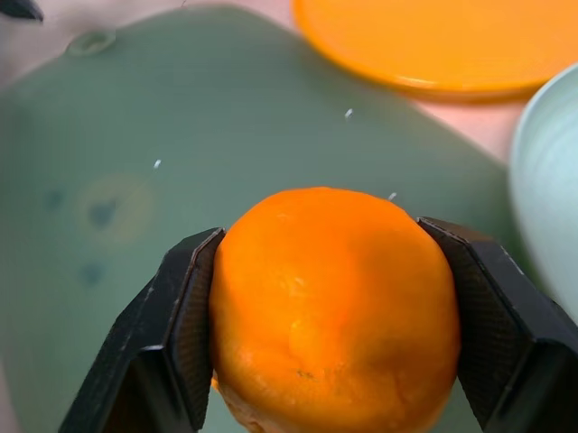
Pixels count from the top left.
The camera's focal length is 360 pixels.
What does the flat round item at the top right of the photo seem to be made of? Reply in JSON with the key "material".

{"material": "plastic"}

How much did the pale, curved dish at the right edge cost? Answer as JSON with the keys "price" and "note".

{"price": null, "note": "The price can't be told from the photo."}

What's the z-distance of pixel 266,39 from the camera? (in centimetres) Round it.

about 23 cm

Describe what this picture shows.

A black gripper holds a rounded orange object above a dull green surface, with an orange disc and part of a pale blue-green dish nearby.

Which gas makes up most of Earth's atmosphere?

Nitrogen makes up most of Earth's atmosphere.

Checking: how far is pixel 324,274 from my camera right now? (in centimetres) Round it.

about 7 cm

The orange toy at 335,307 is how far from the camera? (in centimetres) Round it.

about 7 cm

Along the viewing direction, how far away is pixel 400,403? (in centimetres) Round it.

about 6 cm

